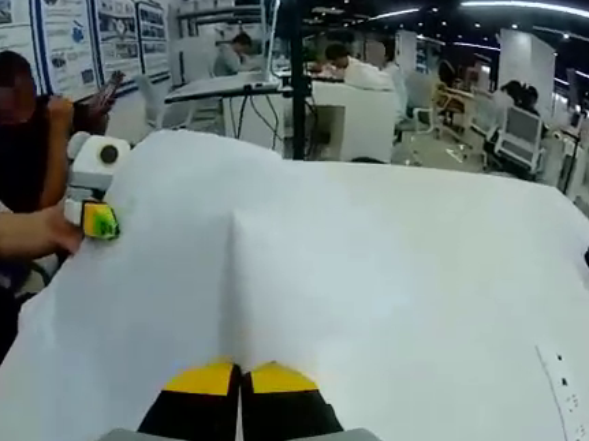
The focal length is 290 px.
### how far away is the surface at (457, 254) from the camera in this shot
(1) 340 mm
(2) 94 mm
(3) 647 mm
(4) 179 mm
1

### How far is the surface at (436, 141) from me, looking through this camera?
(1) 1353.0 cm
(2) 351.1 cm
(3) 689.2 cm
2

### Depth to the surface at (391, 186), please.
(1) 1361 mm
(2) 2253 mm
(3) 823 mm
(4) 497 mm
4

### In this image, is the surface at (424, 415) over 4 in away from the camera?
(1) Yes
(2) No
1

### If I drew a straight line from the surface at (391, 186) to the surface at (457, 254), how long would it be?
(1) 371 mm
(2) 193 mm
2

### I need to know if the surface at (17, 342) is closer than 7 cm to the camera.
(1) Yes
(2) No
2

